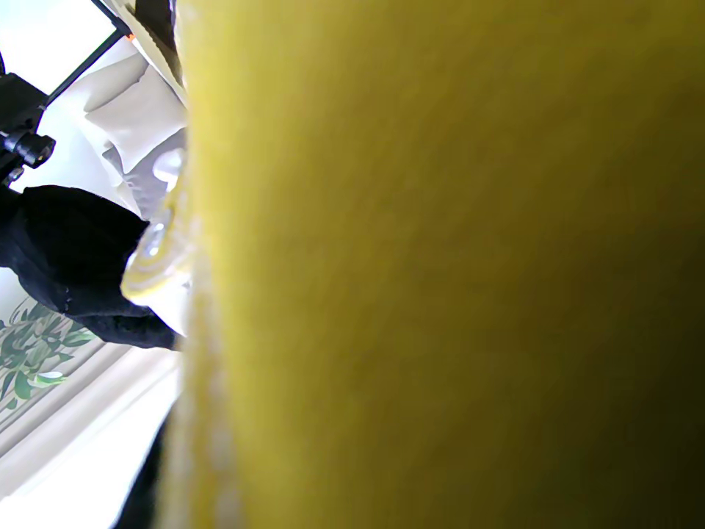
If I'm looking through this camera, how far away is point (64, 438) in centimetres? Return JSON. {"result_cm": 55.8}
What's the distance from my viewpoint to point (62, 422) in centimetres? Return JSON. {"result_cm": 57.0}
If I'm looking through this camera, how far away is point (130, 378) in centimetres? Return JSON. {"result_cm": 57.5}
Judging from the image, how far is point (62, 422) from point (60, 391) in centimetres? Return JSON. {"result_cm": 5.1}
From the camera, how far is point (53, 437) in centimetres? Return JSON. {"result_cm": 56.3}
Work out how far point (31, 423) is from the camera's viewpoint. Answer in centimetres. Return JSON. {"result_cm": 58.3}
Depth of point (30, 239) from the viewer in centimetres? Return JSON. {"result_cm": 20.1}
Could you estimate how far point (60, 391) is from the camera in centimetres? Return JSON. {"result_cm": 59.5}
